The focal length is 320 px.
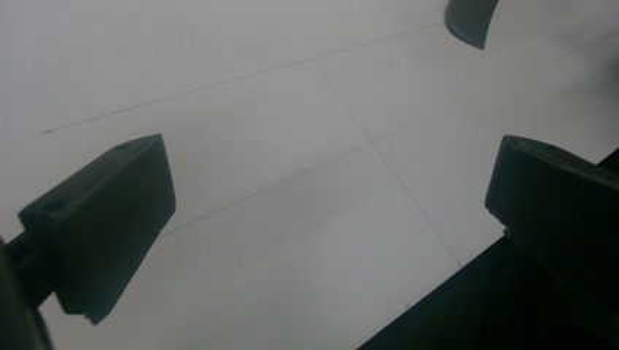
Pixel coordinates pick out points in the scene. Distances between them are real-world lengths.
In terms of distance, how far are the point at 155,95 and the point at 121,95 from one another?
0.021 metres

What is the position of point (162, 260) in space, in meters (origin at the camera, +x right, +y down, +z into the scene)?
(-0.081, 0.047, 0.173)

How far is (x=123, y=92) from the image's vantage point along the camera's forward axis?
8.53 inches

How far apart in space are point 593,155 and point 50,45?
460mm

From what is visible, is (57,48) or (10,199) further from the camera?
(57,48)

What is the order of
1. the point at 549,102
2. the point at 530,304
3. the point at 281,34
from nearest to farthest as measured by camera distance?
1. the point at 530,304
2. the point at 281,34
3. the point at 549,102

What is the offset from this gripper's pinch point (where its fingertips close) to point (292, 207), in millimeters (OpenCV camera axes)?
(-16, 26, 97)

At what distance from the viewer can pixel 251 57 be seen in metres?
0.258

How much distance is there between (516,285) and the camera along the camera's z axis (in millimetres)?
212

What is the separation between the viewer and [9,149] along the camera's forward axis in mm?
182

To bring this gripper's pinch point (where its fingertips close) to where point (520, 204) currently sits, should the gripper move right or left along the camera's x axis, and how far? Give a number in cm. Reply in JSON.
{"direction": "right", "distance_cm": 4.6}

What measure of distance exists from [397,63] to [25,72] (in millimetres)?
285

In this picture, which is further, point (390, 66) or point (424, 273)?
point (390, 66)

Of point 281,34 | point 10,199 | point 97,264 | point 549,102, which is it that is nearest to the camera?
point 97,264

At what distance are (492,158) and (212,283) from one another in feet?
0.783

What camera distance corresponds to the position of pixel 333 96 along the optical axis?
258 millimetres

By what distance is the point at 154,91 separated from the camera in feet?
0.730

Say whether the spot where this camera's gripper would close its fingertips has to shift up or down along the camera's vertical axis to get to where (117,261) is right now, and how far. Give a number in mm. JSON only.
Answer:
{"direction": "down", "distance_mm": 22}

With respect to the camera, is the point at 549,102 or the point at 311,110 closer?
the point at 311,110

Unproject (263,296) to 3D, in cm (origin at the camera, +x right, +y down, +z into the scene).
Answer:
(-2.6, 6.8, 17.6)

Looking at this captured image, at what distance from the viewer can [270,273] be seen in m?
0.183

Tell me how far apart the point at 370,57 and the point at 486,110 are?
11.9cm

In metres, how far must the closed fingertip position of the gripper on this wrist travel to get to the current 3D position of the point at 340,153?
0.128

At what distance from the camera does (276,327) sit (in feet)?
0.560

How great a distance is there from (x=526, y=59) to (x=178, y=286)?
0.399m

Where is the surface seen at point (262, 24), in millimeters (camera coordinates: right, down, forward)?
(-42, -134, 279)

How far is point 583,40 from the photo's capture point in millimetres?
388
